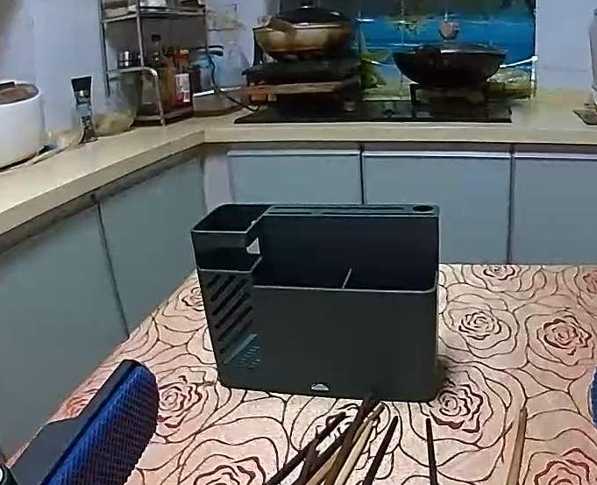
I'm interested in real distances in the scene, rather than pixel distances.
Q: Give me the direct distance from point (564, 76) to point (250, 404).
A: 60.9 inches
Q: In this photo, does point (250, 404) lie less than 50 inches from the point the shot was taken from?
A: yep
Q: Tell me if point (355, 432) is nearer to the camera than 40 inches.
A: yep
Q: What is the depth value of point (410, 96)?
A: 63.5 inches
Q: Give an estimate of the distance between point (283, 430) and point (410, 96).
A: 53.7 inches
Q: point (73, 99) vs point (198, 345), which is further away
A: point (73, 99)
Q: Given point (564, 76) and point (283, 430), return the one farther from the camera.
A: point (564, 76)
